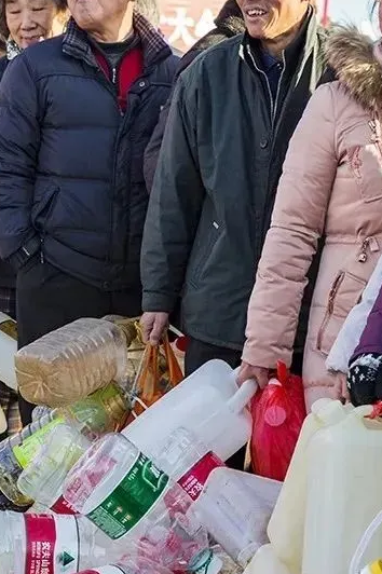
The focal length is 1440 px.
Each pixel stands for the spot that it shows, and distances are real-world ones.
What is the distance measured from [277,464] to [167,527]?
0.30 m

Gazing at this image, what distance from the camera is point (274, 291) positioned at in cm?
353

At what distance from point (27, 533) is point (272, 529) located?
2.50 ft

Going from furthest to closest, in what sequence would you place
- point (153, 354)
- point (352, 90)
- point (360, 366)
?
point (153, 354) → point (352, 90) → point (360, 366)

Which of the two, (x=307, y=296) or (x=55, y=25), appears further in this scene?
(x=55, y=25)

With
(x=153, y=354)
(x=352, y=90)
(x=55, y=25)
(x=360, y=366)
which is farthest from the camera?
(x=55, y=25)

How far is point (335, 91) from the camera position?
3493 millimetres

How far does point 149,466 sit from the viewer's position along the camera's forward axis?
3441mm

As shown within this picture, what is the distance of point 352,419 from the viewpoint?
8.89 ft

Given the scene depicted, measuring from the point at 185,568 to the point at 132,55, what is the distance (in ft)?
6.30

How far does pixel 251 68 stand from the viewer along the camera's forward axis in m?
3.89

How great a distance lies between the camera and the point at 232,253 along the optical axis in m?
3.95

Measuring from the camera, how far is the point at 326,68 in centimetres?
368

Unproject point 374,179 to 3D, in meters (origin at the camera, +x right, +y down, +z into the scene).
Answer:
(0.43, -0.25, 3.45)

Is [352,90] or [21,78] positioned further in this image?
[21,78]

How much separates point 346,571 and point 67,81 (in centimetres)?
240

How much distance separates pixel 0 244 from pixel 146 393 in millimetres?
876

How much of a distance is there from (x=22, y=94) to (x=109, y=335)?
33.3 inches

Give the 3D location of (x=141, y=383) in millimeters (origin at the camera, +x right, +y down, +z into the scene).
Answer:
(-139, 273, 4071)

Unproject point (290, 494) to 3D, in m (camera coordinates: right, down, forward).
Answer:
(0.20, 0.41, 2.84)

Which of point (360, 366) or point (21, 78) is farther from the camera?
point (21, 78)

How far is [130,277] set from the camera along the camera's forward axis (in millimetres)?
4609

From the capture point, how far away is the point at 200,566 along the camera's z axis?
3316 mm
